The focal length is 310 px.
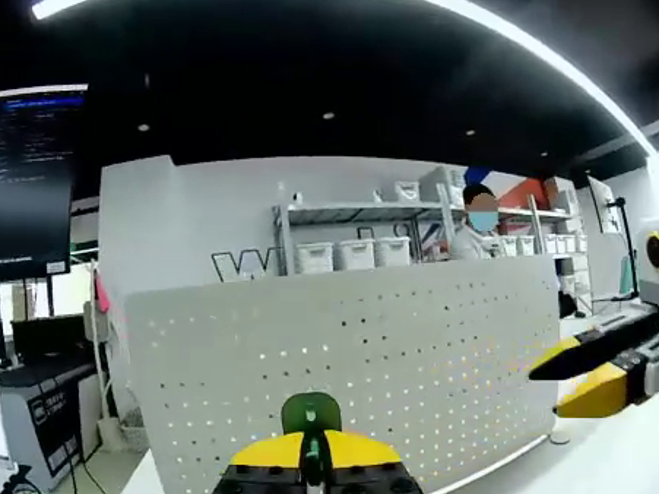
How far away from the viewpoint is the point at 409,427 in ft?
1.197

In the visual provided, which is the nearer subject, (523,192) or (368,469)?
(368,469)

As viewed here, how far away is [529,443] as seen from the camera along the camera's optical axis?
416mm

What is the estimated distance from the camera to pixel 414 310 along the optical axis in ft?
1.297

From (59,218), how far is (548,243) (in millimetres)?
4302

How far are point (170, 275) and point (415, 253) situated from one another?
247.1 centimetres

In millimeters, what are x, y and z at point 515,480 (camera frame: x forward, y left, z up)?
(333, -321, -368)

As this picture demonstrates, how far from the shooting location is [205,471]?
29.1cm

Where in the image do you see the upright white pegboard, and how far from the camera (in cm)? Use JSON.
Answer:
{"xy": [380, 366], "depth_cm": 37.1}

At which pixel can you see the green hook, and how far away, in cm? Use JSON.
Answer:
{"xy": [310, 415], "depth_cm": 10.9}

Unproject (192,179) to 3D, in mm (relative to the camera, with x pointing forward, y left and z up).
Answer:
(2853, 1360, 716)

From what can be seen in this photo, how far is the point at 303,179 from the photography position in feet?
10.307

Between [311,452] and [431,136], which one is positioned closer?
[311,452]

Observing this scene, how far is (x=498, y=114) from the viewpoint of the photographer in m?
2.726

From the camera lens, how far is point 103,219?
7.775 feet

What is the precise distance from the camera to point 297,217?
2602 mm

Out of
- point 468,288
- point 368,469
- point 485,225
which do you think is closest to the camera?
point 368,469

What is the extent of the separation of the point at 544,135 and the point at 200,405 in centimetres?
431.3

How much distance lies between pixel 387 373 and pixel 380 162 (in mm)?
3284
